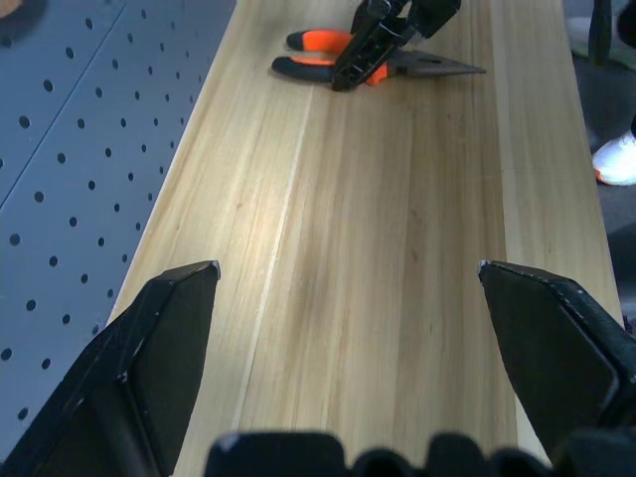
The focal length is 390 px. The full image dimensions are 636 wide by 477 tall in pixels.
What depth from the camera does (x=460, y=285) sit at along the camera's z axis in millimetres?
226

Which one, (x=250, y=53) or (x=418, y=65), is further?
(x=250, y=53)

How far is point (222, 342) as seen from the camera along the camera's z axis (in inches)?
9.01

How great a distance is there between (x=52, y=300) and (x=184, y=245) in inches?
3.31

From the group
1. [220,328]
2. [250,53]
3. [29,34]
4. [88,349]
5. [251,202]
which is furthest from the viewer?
[250,53]

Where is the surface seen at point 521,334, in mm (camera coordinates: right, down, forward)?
(45, 21, 86)

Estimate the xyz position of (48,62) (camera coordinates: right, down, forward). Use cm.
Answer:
(-12.6, -8.4, 18.1)

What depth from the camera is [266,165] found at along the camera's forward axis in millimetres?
282

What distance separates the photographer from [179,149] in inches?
11.73

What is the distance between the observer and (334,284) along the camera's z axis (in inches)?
9.28

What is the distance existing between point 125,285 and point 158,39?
0.541 ft

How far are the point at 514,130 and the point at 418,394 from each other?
19.5 centimetres

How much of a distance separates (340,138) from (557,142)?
0.495ft

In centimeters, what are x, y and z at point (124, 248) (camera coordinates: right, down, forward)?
(-11.8, 0.6, 23.9)

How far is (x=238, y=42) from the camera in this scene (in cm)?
35.2

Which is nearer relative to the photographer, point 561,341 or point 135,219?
point 561,341

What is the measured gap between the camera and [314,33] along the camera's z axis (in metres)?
0.326

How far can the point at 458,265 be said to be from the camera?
0.765 feet

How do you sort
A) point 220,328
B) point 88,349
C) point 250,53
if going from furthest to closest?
point 250,53 → point 220,328 → point 88,349

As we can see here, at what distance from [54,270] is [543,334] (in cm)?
21.2

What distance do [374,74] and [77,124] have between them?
0.207 m

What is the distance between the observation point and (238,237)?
0.258m
